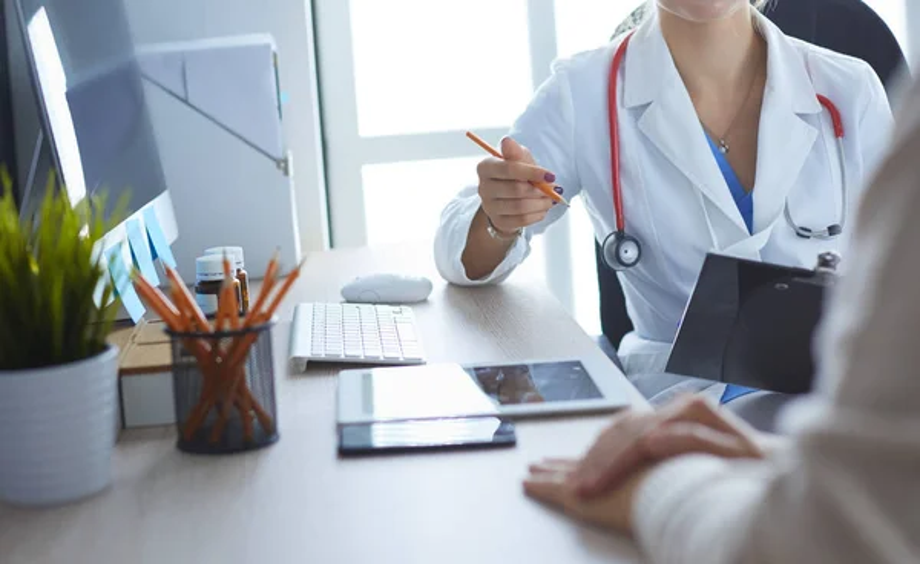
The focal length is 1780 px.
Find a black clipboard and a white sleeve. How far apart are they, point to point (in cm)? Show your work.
Black clipboard: at (753, 324), depth ≈ 168.1 cm
White sleeve: at (546, 152), depth ≈ 204.5 cm
Offset in the image plane ≈ 25.9 cm
Depth offset = 204.5 − 168.1 = 36.4 cm
Total distance = √(offset in the image plane² + depth offset²) = √(25.9² + 36.4²) = 44.7 cm
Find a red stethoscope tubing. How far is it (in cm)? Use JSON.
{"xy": [617, 129], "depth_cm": 202.8}
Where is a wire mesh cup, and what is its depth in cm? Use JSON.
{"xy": [224, 390], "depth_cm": 145.5}
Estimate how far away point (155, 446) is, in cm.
148.9
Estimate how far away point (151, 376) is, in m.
1.527
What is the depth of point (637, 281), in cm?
203.9
